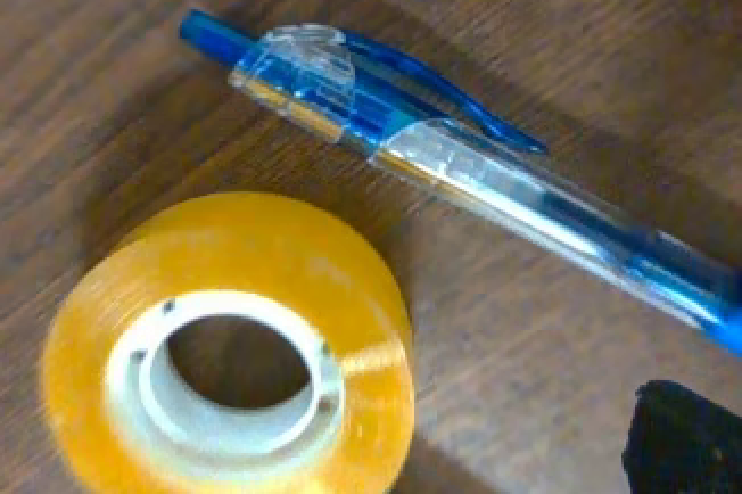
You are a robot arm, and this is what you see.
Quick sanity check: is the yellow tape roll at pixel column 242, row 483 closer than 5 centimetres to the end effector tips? Yes.
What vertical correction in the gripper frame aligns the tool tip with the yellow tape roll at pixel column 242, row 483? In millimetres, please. 22 millimetres down.
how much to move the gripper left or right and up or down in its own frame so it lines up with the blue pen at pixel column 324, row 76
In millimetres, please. 5 millimetres right, then 36 millimetres up.
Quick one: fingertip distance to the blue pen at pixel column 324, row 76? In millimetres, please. Around 47 millimetres.
